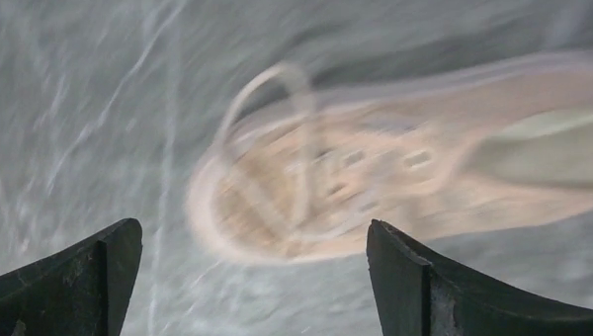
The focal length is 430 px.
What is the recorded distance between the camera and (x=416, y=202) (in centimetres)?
21.5

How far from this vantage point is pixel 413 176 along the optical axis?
21.1 cm

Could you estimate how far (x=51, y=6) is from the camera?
1.010 ft

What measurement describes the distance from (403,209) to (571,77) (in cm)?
9.8

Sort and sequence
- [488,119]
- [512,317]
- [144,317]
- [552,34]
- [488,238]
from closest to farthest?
[512,317] < [488,119] < [552,34] < [488,238] < [144,317]

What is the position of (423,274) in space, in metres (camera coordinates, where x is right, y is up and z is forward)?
(0.028, -0.023, 0.096)

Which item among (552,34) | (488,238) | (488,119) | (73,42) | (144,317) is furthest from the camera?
(144,317)

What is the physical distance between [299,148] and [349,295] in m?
0.131

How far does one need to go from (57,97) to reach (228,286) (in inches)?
7.94

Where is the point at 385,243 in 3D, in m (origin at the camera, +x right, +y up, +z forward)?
(0.025, -0.022, 0.125)

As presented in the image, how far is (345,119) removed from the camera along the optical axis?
0.224 metres

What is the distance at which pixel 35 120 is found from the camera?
1.117ft

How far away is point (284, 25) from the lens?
268mm

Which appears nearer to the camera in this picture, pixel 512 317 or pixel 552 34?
pixel 512 317

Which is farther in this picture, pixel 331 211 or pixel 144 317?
pixel 144 317

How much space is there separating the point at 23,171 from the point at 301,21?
277 millimetres

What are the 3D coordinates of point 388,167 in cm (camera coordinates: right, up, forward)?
(4.5, 0.0, 21.6)

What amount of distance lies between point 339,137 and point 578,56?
0.133m

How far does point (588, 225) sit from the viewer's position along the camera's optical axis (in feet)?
0.832

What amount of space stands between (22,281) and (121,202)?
0.264 meters

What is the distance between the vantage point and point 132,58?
11.89 inches

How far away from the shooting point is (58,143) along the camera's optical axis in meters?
0.340

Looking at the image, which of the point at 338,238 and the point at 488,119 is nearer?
the point at 488,119
